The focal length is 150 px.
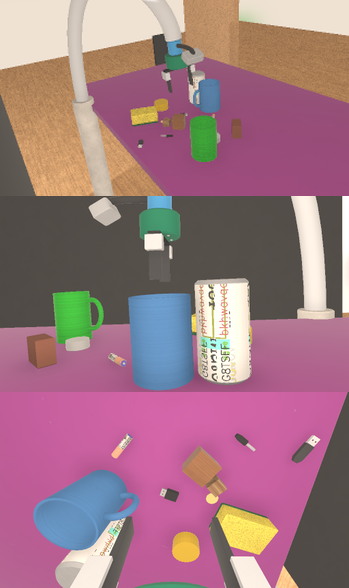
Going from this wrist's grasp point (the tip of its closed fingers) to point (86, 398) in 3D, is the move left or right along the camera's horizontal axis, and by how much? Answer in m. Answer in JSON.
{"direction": "left", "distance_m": 0.124}

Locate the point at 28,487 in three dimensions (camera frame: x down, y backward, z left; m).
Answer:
(-0.005, -0.288, 0.277)

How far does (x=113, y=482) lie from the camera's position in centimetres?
24.7

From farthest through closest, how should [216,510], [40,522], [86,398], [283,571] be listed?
[283,571]
[216,510]
[86,398]
[40,522]

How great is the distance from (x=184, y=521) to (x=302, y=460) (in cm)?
22.1

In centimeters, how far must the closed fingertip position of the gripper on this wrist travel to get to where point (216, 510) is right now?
15.5

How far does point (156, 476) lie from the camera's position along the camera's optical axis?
0.864ft

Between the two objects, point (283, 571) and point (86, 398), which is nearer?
point (86, 398)

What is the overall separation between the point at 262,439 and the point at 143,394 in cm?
18.5

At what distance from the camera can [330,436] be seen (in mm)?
221

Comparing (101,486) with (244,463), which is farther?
(244,463)

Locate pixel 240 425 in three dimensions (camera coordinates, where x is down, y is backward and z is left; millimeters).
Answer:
(-94, -222, -97)

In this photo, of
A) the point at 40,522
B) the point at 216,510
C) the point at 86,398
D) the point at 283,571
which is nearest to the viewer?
the point at 40,522

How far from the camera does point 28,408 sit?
229 millimetres

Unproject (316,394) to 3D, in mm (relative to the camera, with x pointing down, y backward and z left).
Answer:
(-127, -201, -187)

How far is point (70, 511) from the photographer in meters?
0.239

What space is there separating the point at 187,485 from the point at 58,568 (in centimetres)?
21.6

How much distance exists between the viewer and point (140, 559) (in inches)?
13.87

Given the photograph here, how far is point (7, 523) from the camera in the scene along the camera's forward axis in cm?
33.0

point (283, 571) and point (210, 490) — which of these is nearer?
point (210, 490)

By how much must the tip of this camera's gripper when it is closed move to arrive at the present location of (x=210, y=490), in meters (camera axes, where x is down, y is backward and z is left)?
(-0.036, -0.090, -0.060)

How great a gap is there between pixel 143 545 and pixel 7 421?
31.7 centimetres

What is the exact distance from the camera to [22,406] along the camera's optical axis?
0.750ft

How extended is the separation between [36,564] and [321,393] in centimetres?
65.2

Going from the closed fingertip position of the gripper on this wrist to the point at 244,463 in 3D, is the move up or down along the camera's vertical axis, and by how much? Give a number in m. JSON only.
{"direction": "up", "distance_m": 0.078}

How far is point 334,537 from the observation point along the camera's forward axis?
547mm

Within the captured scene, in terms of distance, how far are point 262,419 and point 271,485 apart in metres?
0.107
